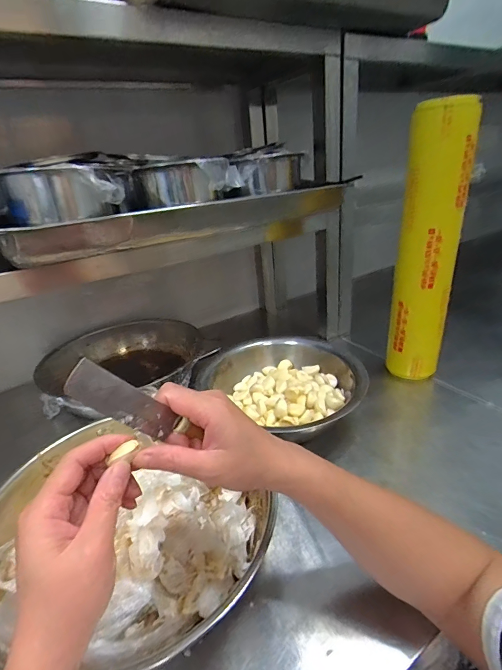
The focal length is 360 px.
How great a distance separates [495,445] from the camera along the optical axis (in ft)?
1.774

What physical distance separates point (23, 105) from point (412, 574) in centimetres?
105.0

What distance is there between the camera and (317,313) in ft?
2.930

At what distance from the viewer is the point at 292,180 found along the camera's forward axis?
0.635 metres

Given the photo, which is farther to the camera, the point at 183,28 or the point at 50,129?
the point at 50,129

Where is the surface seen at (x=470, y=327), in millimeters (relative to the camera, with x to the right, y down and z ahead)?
(592, -21, 958)

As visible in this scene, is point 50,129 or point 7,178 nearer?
point 7,178

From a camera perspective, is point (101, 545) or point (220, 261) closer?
point (101, 545)

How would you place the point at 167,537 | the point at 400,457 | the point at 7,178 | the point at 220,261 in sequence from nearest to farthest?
the point at 167,537 → the point at 7,178 → the point at 400,457 → the point at 220,261

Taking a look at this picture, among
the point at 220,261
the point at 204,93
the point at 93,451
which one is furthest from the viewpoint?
the point at 220,261

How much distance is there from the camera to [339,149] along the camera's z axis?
0.740m

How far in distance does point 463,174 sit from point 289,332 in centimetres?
56.7

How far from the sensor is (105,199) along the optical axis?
1.579 feet

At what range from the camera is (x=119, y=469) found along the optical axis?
0.844ft

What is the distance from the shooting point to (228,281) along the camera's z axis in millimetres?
1116

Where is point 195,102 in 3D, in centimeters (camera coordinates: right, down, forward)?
(-14.0, -58.5, 89.4)

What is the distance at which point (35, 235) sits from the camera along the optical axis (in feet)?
1.408

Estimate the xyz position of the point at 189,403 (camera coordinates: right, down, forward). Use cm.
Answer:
(-4.8, 5.3, 27.8)

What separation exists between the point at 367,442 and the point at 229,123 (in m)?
0.841

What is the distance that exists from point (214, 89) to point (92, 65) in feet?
0.904

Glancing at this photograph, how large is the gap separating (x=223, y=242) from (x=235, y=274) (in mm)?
101

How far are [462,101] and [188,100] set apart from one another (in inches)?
24.86

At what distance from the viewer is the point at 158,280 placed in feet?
3.849
